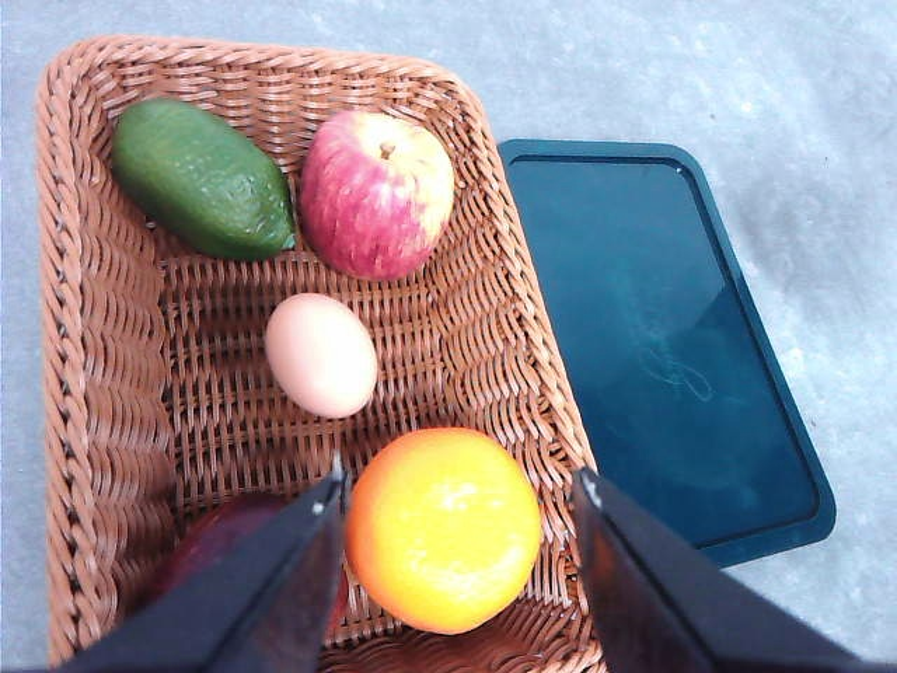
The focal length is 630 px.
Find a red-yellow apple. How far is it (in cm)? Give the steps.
Location: (379, 178)
Endpoints: (350, 273), (398, 119)
Size in pixels = sqrt((398 - 350)^2 + (273 - 119)^2) = 161 px
True size ≈ 7.4 cm
Depth = focal length * true size / size in pixels = 630 * 7.4 / 161 = 29.0 cm
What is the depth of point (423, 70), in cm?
32.7
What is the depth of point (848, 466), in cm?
40.1
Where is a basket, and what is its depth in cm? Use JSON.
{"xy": [170, 417], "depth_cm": 27.4}
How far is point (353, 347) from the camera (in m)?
0.270
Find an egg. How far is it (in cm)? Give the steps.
Location: (318, 347)
Endpoints: (292, 296), (351, 414)
Size in pixels = sqrt((351 - 292)^2 + (414 - 296)^2) = 132 px
True size ≈ 5.8 cm
Depth = focal length * true size / size in pixels = 630 * 5.8 / 132 = 27.7 cm
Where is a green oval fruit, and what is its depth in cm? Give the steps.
Location: (194, 174)
Endpoints: (172, 230), (239, 133)
Size in pixels = sqrt((239 - 172)^2 + (230 - 133)^2) = 118 px
True size ≈ 5.2 cm
Depth = focal length * true size / size in pixels = 630 * 5.2 / 118 = 27.8 cm
